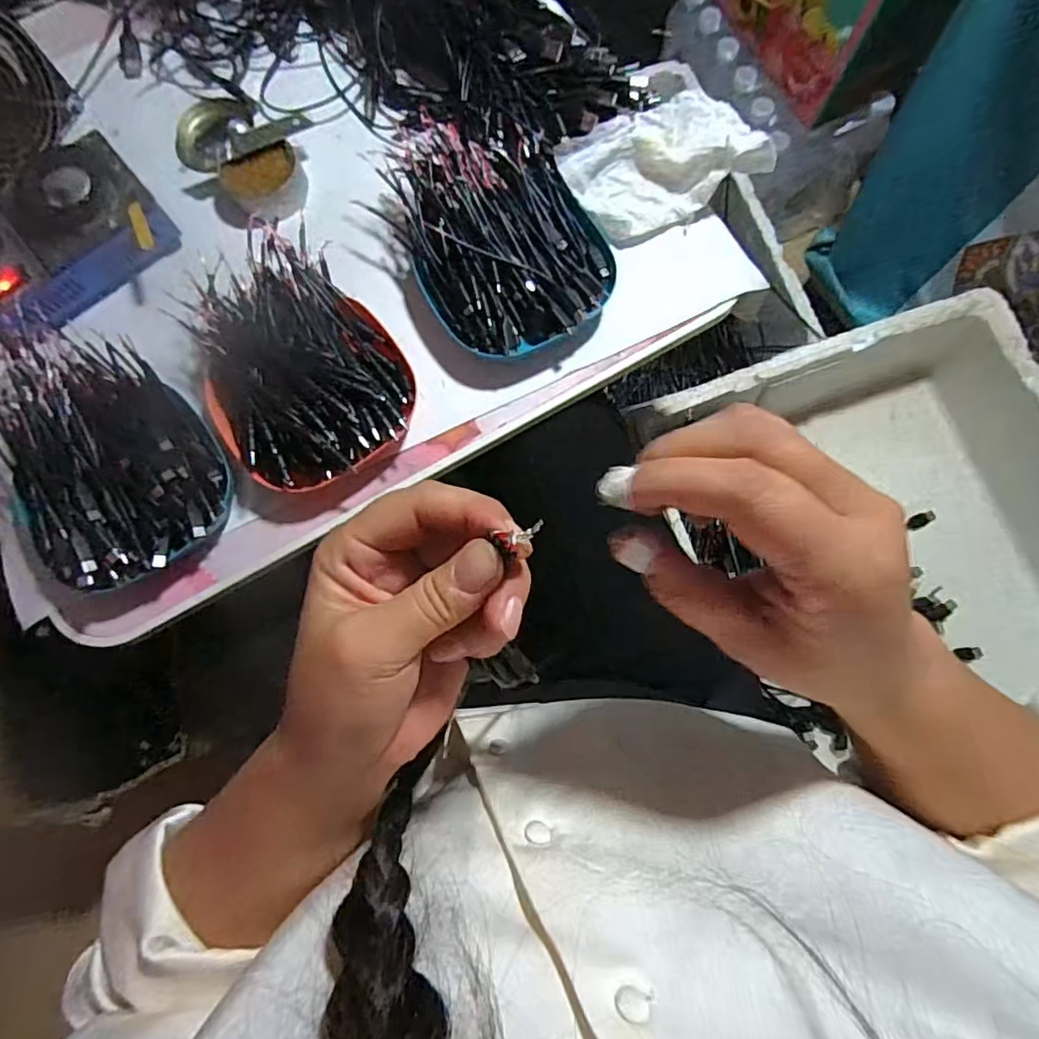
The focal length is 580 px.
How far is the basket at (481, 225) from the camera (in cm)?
44.9
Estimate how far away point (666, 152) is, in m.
0.431
